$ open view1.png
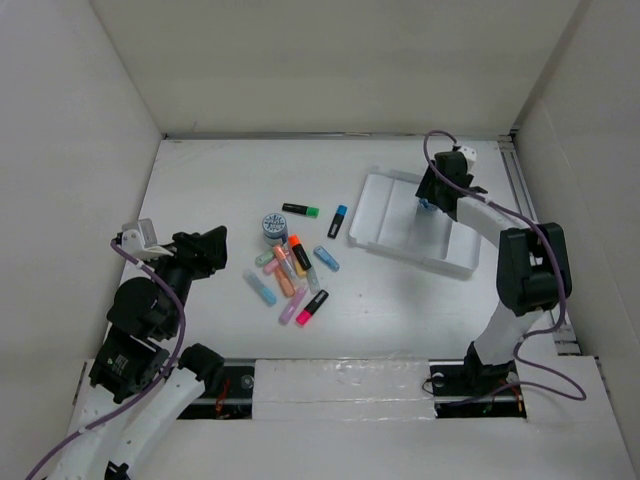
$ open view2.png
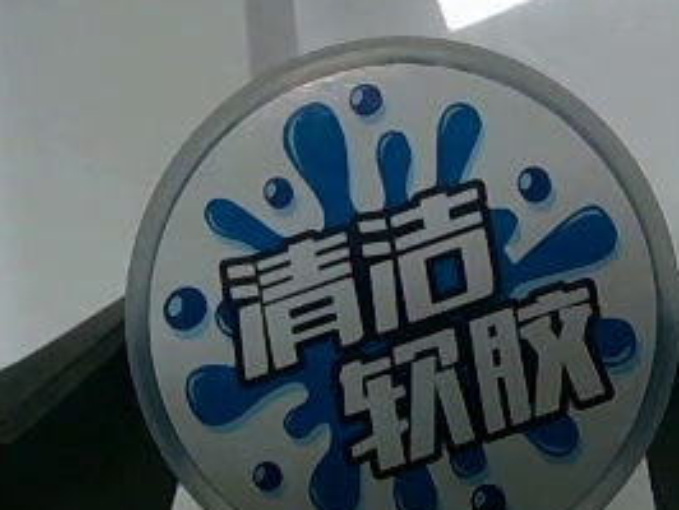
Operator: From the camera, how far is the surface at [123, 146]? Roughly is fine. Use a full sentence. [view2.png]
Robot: From the lens, the surface at [123, 146] is about 24 cm away.
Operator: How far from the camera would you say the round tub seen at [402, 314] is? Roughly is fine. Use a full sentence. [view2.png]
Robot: Relative to the camera, the round tub seen at [402, 314] sits at a depth of 11 cm.
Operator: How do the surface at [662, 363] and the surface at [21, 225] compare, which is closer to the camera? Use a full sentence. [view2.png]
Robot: Between the surface at [21, 225] and the surface at [662, 363], the nearer to the camera turns out to be the surface at [662, 363].
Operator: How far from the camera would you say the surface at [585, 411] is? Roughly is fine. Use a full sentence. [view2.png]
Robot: As far as I can tell, the surface at [585, 411] is 11 cm from the camera.
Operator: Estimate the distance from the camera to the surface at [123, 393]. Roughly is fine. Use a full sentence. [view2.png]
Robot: From the lens, the surface at [123, 393] is about 12 cm away.
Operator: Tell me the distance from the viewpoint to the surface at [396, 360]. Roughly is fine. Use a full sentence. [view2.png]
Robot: From where the picture was taken, the surface at [396, 360] is about 11 cm away.
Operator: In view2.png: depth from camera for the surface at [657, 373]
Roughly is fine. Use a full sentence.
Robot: Relative to the camera, the surface at [657, 373] sits at a depth of 11 cm.
